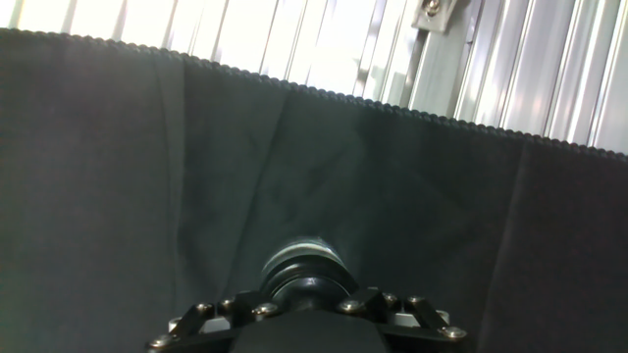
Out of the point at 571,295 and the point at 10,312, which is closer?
the point at 10,312

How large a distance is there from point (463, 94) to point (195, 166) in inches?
8.83

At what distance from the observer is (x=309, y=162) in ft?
1.166

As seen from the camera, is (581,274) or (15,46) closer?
(15,46)

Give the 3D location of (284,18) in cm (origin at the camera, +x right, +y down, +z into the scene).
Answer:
(-2.6, -12.4, 35.7)

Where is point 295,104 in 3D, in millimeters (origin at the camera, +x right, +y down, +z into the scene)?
(-17, -55, 355)

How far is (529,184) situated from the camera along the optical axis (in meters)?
0.363

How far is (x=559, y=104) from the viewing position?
36.8cm

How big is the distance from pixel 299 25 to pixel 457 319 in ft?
0.885

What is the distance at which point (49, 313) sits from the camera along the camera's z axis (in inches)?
13.49

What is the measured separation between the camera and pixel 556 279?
36.4 cm

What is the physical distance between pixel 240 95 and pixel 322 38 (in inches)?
3.17

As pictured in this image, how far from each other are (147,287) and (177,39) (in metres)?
0.196

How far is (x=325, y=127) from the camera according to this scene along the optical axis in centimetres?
35.6

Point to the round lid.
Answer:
(306, 270)

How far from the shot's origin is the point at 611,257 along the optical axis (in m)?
0.367

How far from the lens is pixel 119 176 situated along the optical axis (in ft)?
1.138
